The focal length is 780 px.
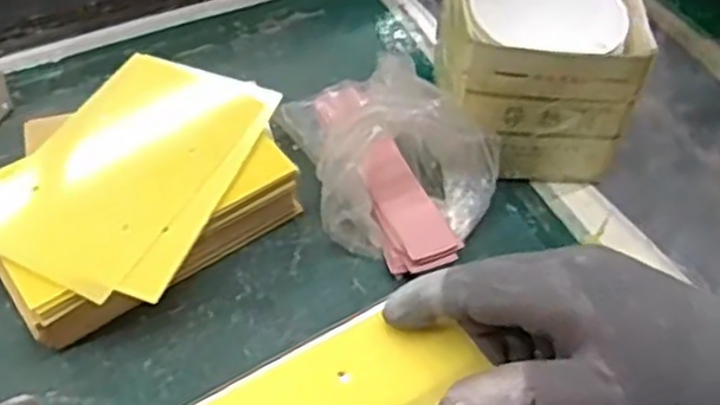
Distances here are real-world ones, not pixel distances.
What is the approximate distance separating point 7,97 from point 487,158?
32.1cm

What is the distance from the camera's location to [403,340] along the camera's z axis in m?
0.332

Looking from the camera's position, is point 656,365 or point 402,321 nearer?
point 656,365

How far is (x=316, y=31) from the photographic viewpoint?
1.979 ft

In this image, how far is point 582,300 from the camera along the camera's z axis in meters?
0.290

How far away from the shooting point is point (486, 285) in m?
0.307

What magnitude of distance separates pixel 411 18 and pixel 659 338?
387 mm

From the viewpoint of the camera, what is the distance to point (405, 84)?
1.602 ft

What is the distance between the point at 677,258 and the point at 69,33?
46.2 cm

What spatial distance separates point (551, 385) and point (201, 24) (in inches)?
16.65

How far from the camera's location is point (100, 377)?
1.377ft

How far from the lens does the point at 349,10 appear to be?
61.7cm

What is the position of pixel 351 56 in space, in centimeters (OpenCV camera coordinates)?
(-0.7, -11.0, 58.5)

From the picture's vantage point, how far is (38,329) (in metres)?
0.401

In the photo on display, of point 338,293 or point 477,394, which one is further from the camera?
point 338,293

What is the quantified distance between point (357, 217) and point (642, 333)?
0.707 feet

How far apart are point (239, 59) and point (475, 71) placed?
0.211 metres

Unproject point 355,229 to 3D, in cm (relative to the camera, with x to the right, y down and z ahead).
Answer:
(-0.3, 1.6, 47.2)

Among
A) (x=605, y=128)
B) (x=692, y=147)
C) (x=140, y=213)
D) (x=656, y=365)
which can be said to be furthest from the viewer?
(x=692, y=147)

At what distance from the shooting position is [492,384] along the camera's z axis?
11.72 inches

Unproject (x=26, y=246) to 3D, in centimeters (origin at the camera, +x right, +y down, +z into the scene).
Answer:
(-17.4, 2.3, 40.4)

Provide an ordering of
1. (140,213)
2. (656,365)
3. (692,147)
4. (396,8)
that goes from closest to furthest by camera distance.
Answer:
(656,365), (140,213), (692,147), (396,8)

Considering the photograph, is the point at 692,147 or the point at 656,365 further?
the point at 692,147
